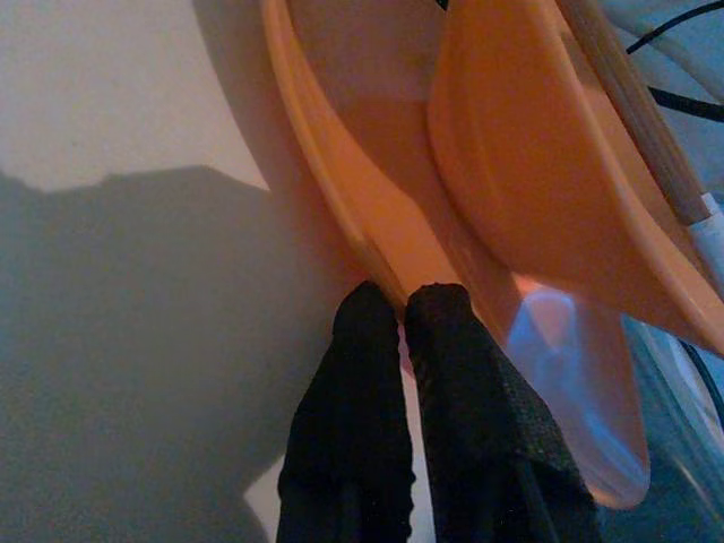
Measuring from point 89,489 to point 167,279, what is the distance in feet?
0.11

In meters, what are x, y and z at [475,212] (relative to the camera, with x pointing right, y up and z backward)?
(0.035, 0.018, -0.145)

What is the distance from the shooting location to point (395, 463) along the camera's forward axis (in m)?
0.06

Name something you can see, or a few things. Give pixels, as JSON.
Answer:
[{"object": "flat orange plate", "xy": [339, 192]}]

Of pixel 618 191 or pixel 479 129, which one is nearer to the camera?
pixel 618 191

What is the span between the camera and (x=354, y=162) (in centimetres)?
13.2

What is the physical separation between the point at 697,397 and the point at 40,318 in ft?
1.22

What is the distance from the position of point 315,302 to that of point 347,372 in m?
0.03

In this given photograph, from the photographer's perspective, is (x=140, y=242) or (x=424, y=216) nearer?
(x=140, y=242)

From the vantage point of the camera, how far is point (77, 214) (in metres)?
0.07

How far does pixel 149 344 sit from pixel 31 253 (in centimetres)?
2.2

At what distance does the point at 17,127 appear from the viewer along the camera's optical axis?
7.2 centimetres

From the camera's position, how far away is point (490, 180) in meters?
0.13

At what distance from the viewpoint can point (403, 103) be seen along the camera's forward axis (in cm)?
15.1

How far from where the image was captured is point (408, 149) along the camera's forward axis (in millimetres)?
149

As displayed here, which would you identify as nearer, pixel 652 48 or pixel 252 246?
pixel 252 246

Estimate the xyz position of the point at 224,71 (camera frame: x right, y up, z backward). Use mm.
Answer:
(-32, 45, -104)

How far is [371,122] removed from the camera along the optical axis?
141 millimetres
